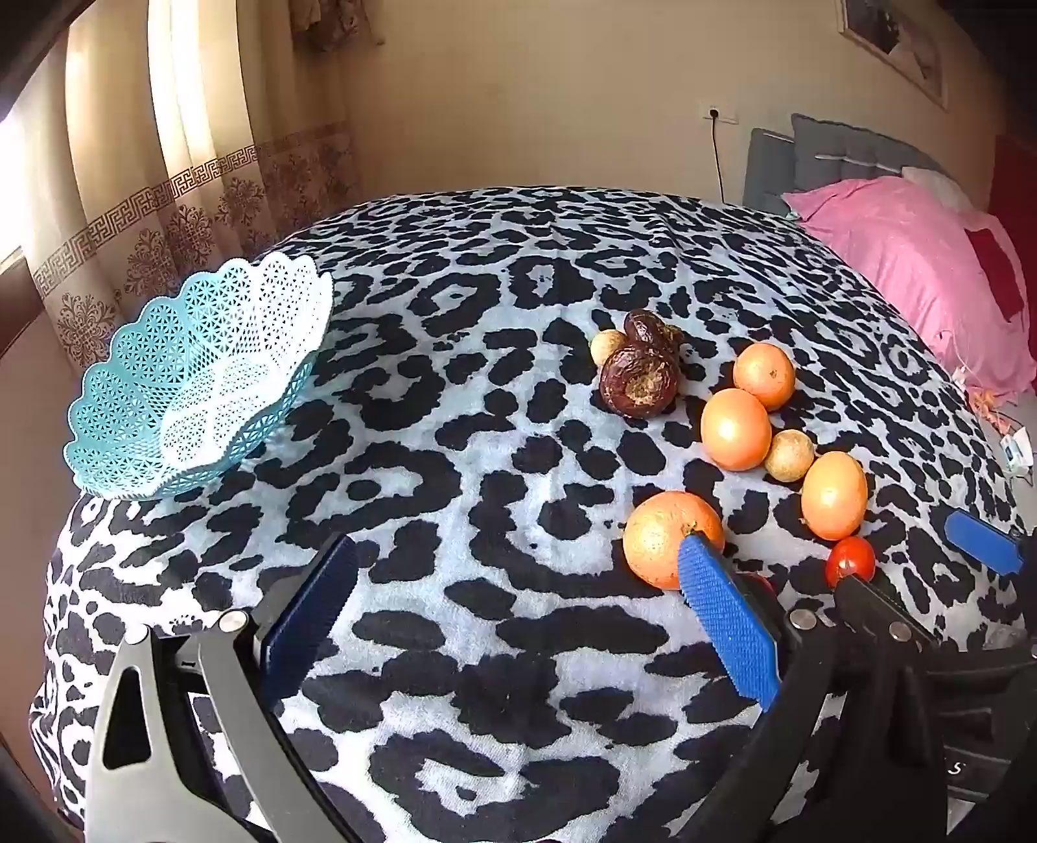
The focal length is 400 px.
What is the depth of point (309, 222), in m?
1.082
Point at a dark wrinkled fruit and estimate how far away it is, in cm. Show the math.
Pixel: (639, 376)
Opposite edges: (627, 416), (650, 345)
Size in the image = sqrt((650 - 627)^2 + (416 - 345)^2) = 75 px
Physical size: about 3.8 cm
Depth = focal length * physical size / size in the image = 400 * 3.8 / 75 = 20.3 cm
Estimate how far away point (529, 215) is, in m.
0.397
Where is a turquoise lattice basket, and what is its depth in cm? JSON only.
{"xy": [210, 370], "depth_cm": 23.4}
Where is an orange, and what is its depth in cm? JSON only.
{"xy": [656, 528], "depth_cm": 13.3}
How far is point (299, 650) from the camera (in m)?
0.068
